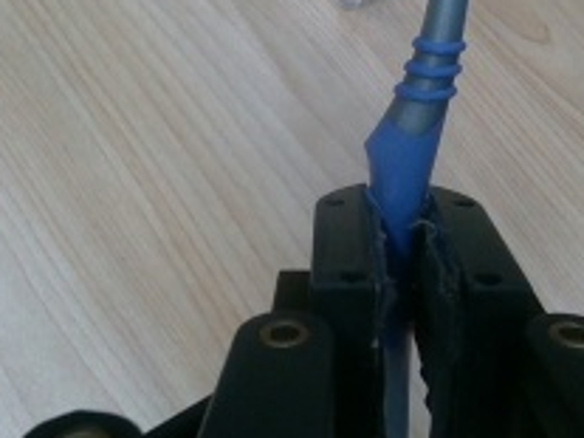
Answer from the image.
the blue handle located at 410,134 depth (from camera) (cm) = 9
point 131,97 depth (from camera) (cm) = 22
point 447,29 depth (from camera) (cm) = 9
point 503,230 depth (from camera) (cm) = 22
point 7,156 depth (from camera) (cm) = 21
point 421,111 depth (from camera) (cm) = 9
